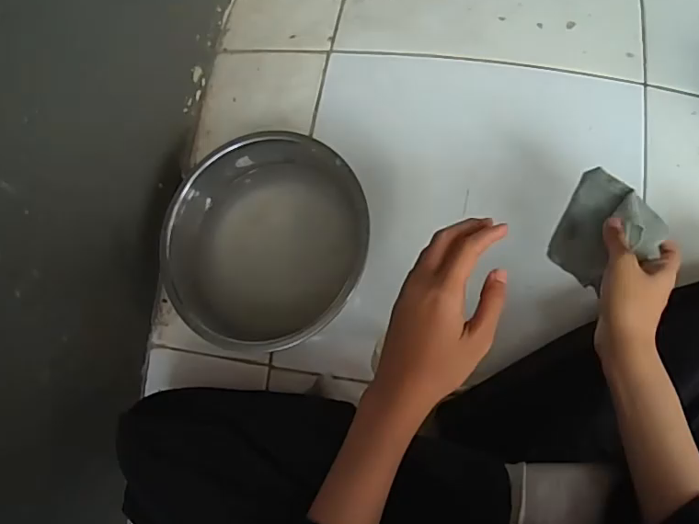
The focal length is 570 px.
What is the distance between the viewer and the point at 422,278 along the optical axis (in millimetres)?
385

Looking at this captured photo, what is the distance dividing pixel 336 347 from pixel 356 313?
44 millimetres

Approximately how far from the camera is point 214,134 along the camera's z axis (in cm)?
70.8

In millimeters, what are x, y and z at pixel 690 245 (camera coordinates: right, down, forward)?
(382, -25, 557)

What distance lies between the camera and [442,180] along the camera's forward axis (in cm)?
63.1

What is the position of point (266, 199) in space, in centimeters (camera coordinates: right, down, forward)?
(-9.6, -7.2, 65.0)

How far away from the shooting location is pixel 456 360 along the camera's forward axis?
36.9cm

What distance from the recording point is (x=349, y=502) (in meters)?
0.35

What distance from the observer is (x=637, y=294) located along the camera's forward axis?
37.1cm

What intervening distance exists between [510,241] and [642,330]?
256 millimetres

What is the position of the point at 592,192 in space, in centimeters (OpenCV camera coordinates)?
(20.5, -6.2, 45.0)

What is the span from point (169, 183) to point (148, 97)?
0.388ft

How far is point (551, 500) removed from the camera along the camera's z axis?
1.458 feet

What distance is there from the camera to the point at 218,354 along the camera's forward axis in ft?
2.12

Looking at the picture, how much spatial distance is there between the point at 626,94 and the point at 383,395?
1.597ft

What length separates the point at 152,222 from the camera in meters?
0.65

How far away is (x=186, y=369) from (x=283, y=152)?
0.28m
